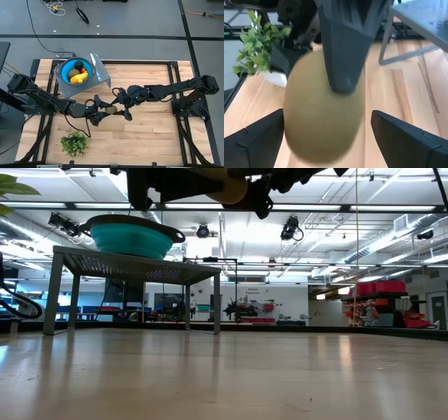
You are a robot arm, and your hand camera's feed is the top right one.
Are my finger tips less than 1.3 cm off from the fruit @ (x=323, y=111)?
nope
